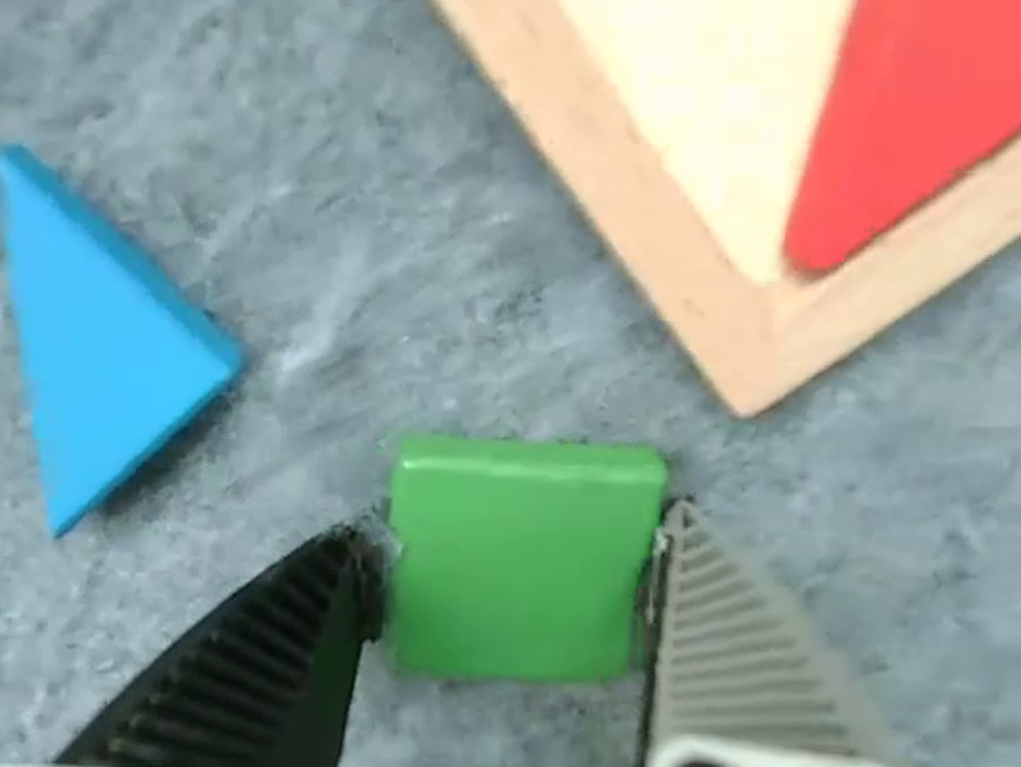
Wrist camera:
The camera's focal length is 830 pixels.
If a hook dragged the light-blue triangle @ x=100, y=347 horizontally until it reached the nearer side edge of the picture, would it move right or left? left
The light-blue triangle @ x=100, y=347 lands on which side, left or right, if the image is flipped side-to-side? right
